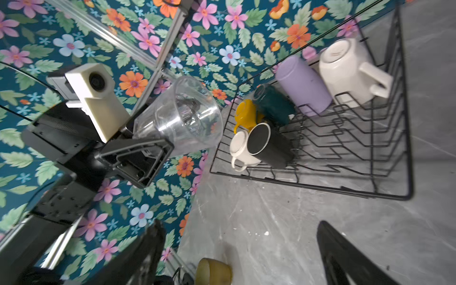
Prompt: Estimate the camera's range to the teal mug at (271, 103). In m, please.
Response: 0.42 meters

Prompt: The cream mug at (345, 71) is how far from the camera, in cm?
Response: 28 centimeters

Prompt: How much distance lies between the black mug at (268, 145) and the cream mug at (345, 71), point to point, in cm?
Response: 19 centimeters

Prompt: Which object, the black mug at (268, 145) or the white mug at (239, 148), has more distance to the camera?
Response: The white mug

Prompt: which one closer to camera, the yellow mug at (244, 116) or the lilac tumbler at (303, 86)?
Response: The lilac tumbler

